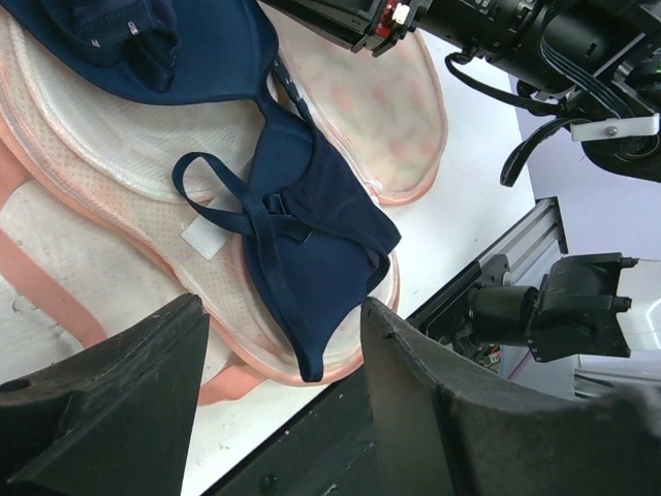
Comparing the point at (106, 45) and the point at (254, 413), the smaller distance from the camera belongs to the point at (106, 45).
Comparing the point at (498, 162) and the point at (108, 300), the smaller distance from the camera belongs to the point at (108, 300).
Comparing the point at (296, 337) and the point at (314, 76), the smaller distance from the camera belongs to the point at (296, 337).
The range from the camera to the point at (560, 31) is 246 mm.
